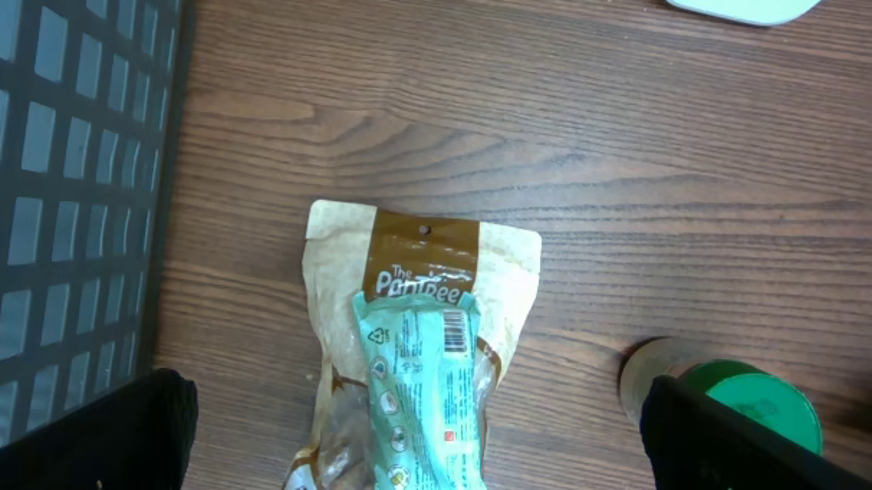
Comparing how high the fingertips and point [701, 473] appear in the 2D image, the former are higher.
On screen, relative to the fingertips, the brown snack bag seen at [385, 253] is higher.
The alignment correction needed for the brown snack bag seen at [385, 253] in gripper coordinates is 17mm left and 68mm down.
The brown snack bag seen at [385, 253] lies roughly 199mm from the fingertips.
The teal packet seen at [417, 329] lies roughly 172mm from the fingertips.
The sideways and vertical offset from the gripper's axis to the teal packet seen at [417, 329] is 2mm right and 95mm down.
